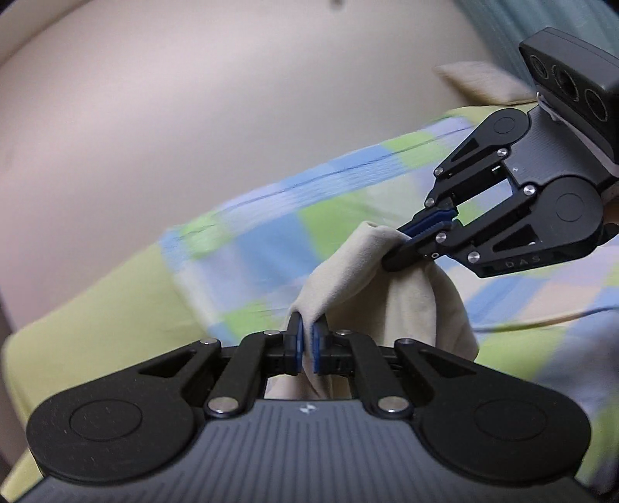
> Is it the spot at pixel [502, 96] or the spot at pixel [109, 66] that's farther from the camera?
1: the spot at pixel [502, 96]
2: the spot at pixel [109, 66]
1
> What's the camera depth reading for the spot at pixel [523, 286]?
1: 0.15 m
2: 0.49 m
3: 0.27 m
2
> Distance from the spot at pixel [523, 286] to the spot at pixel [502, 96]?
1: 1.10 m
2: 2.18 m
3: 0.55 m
1
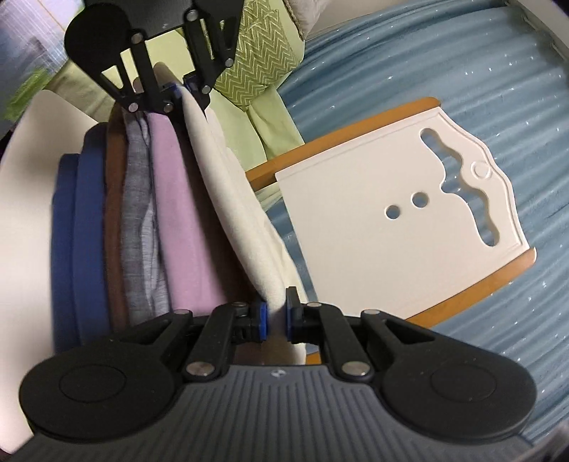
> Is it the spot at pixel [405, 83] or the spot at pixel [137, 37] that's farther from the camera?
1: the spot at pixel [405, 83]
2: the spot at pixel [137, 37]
1
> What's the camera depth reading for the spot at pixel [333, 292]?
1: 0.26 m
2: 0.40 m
2
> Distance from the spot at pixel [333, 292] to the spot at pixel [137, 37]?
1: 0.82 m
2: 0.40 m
2
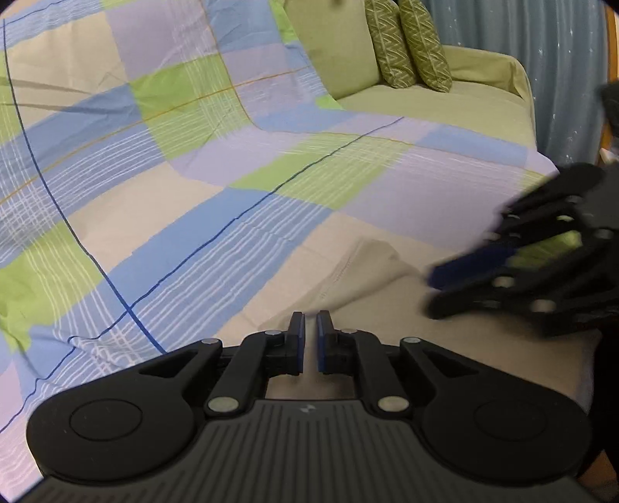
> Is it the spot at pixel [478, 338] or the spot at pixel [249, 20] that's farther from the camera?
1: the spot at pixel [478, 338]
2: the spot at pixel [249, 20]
2
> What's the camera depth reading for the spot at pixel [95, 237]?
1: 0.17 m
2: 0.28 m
2
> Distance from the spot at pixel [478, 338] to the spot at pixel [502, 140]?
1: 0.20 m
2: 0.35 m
2
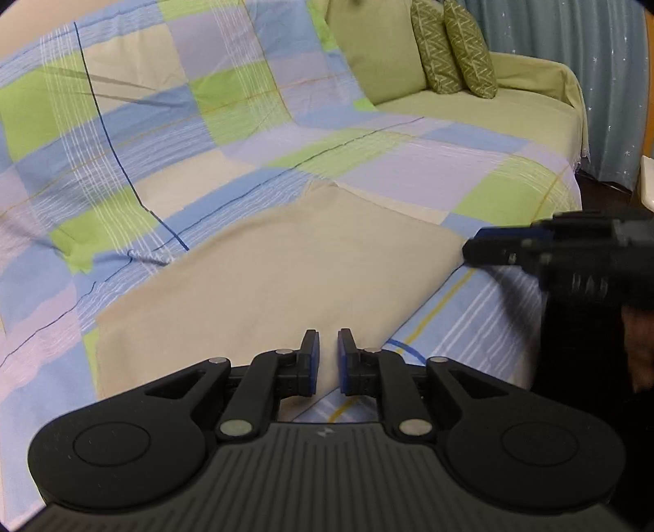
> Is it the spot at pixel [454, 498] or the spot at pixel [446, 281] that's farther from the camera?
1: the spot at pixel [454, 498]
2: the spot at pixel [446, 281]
2
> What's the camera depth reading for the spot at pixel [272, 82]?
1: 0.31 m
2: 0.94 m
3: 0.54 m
3
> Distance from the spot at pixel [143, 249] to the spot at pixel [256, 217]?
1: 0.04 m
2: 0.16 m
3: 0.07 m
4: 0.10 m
2
